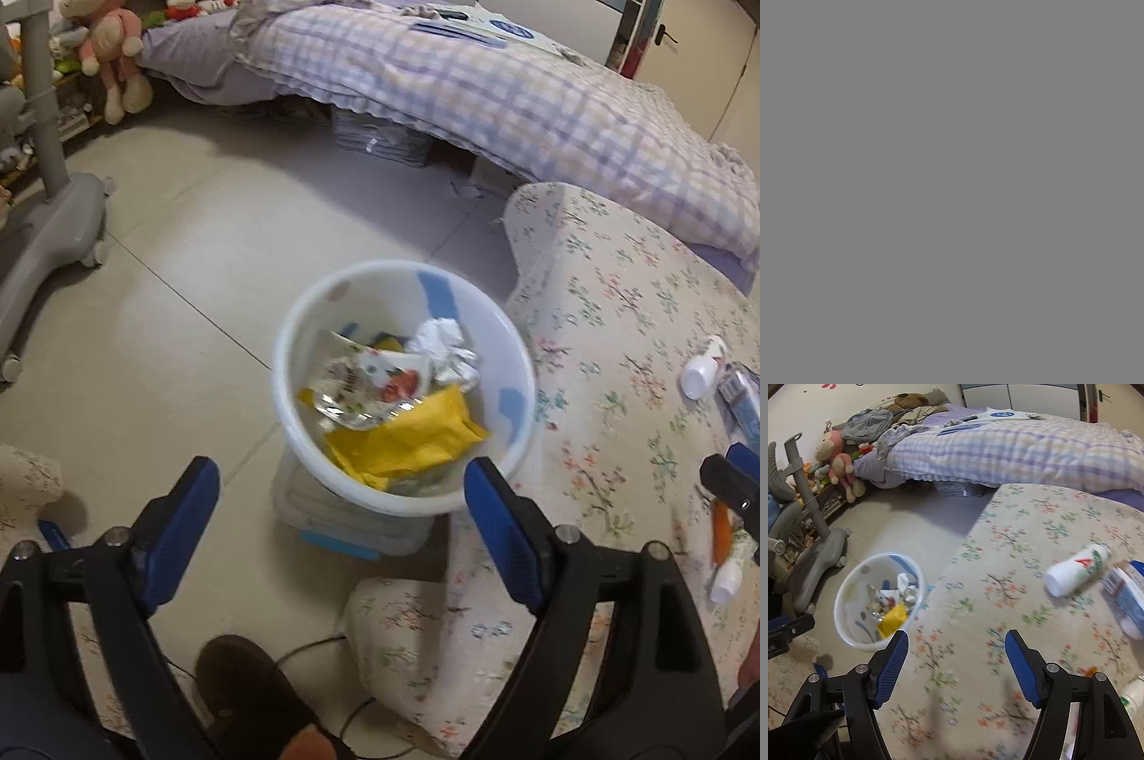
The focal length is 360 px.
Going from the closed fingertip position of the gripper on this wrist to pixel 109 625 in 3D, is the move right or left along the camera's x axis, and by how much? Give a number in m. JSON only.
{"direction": "left", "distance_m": 0.033}

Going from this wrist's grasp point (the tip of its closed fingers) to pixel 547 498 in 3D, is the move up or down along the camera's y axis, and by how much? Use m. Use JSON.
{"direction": "down", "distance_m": 0.044}

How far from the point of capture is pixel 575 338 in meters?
0.26

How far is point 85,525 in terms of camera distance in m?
0.38

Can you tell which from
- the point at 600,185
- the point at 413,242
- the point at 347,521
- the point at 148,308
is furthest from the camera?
the point at 413,242

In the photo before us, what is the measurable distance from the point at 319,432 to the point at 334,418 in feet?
0.09

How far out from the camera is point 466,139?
0.51 meters

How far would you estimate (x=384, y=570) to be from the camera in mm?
452

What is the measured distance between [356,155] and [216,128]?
486 mm

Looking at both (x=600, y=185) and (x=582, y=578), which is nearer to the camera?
(x=582, y=578)

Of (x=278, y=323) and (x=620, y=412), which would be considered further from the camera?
(x=278, y=323)

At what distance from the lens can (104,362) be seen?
49.5 cm

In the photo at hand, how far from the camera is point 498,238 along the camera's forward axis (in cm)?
76.7

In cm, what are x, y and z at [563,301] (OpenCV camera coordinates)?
(16.3, -6.7, 28.3)

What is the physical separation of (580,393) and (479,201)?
29.64 inches

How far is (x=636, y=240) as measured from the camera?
13.23 inches

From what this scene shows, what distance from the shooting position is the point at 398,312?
1.035ft

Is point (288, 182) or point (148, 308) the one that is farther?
point (288, 182)

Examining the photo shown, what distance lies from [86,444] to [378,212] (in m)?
0.74

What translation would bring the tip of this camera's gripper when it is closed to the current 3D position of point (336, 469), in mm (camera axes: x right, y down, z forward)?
(-9, 21, 67)

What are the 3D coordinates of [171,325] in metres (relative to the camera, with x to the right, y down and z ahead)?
(-0.361, -0.094, 0.547)

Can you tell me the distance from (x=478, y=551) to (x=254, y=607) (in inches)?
14.14

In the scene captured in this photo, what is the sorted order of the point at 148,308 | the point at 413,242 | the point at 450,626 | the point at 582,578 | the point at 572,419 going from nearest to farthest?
the point at 582,578 → the point at 450,626 → the point at 572,419 → the point at 148,308 → the point at 413,242

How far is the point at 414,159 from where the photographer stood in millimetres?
828

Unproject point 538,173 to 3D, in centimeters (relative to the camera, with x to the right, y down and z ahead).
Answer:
(26.3, -32.4, 46.6)

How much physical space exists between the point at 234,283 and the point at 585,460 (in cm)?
60.6

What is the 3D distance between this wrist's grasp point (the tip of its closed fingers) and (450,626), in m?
0.15
